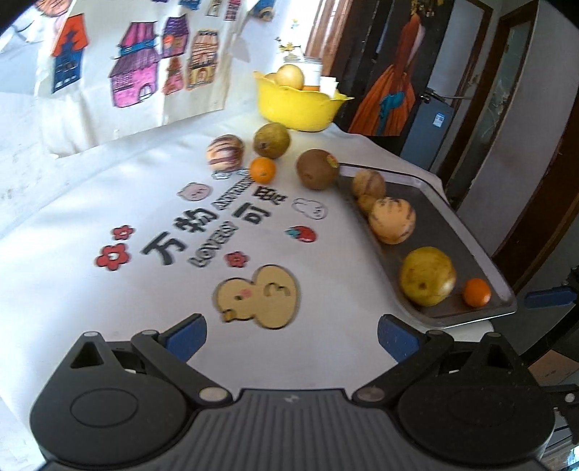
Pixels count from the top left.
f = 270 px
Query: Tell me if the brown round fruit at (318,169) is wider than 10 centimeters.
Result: no
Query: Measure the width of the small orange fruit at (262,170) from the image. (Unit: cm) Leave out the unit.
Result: 3.2
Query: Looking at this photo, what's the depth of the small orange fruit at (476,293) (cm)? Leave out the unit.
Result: 23.1
